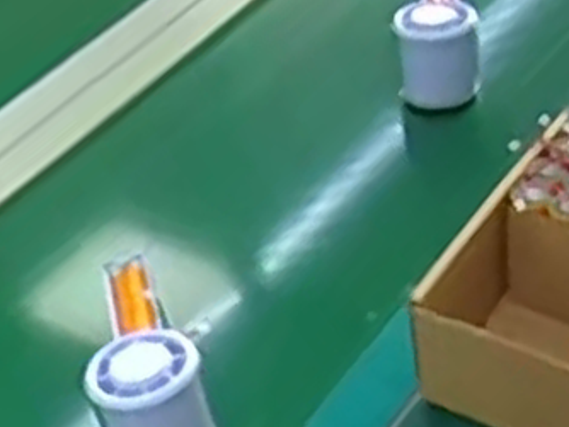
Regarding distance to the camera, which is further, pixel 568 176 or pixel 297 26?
pixel 297 26

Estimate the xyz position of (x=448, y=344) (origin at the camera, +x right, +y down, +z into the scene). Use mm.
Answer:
(80, 64, 578)

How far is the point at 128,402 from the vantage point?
0.593m

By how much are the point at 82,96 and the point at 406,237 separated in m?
0.272

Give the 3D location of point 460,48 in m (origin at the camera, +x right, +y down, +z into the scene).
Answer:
(0.122, -0.114, 0.824)

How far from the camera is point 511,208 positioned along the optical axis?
2.046 ft

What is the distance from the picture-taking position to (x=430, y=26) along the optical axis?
81.3 cm

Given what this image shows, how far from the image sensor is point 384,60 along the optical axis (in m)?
0.891

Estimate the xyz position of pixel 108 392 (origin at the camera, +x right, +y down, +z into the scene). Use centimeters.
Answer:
(-8.7, 8.9, 59.6)

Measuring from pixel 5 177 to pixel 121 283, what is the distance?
0.697 ft

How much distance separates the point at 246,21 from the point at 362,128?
0.118 metres

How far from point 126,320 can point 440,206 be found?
305mm

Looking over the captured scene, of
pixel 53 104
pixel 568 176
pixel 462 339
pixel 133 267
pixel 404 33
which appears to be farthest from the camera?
pixel 53 104

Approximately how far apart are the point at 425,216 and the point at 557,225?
30.6 centimetres

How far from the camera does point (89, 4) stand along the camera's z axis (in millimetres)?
1643

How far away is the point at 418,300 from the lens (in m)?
0.579

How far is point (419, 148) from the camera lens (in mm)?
887

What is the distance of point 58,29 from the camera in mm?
1661

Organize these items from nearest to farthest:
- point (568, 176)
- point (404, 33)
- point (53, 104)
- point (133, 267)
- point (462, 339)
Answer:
point (462, 339), point (568, 176), point (133, 267), point (404, 33), point (53, 104)

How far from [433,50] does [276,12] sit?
136 mm

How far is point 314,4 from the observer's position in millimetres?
889

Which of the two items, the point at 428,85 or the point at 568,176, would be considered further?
the point at 428,85
